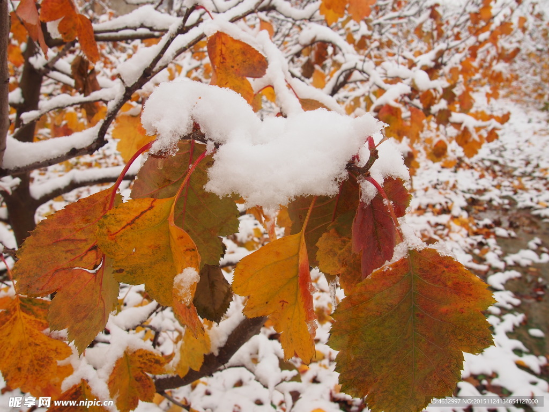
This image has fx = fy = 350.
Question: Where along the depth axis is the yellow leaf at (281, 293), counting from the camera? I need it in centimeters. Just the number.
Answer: 16.1

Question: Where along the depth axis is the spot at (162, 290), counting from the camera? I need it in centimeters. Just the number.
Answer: 15.4

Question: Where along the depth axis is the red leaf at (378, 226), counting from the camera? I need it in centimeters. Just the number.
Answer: 17.0

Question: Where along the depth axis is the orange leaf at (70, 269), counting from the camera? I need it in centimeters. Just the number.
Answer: 16.9

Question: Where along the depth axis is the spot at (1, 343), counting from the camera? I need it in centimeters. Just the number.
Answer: 25.1

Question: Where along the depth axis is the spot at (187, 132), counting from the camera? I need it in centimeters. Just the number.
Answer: 17.7

